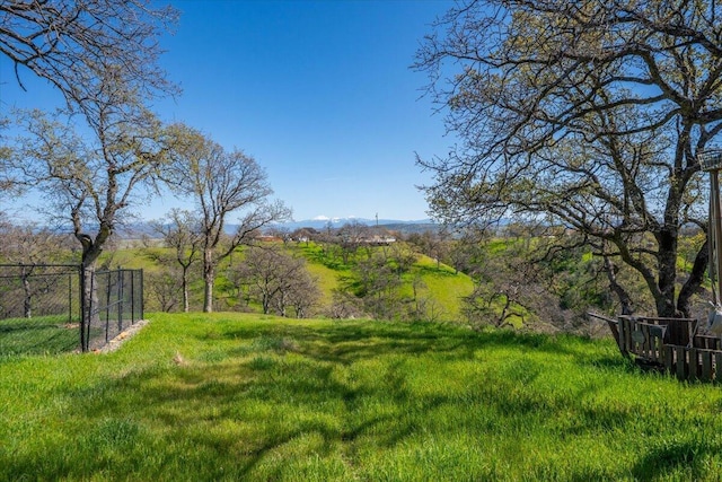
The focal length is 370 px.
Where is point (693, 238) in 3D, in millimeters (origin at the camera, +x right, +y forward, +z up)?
(10340, 11648, 70)

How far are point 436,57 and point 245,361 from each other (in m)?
6.14

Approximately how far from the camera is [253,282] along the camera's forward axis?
44.5 m

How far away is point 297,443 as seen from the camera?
3.73 metres

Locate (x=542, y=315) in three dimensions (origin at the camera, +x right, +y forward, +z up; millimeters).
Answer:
(13008, 26891, -5349)

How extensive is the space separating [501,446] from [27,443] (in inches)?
178

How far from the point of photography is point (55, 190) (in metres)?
13.6

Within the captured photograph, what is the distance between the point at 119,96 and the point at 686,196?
12.5m

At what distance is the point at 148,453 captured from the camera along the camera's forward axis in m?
3.46

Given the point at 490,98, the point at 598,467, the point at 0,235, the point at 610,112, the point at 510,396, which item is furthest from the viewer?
the point at 0,235

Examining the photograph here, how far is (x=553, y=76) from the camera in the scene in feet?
23.7

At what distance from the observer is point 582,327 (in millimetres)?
22938

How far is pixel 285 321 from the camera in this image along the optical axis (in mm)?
16047

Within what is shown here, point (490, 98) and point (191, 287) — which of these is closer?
point (490, 98)

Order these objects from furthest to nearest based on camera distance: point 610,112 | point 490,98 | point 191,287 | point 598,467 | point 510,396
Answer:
point 191,287
point 610,112
point 490,98
point 510,396
point 598,467

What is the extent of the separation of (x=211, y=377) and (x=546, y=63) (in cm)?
654

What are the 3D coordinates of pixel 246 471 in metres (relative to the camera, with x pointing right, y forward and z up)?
(-0.97, 3.18, -1.95)

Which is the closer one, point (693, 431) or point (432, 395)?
point (693, 431)

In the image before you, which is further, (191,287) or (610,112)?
(191,287)

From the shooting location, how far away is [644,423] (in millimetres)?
3709

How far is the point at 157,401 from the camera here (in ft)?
16.3

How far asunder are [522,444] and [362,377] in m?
3.09

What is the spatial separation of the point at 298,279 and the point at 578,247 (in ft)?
111
